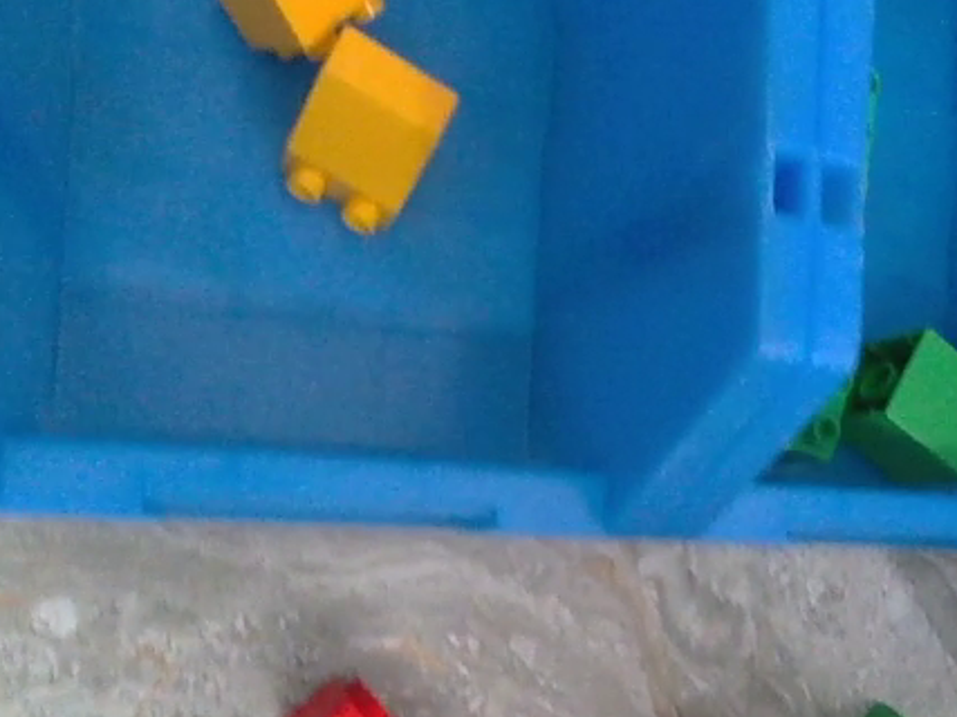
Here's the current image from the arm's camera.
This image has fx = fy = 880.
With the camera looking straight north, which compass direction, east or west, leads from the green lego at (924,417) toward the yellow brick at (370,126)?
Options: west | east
west
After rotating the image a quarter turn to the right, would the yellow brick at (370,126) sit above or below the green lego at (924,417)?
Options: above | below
above
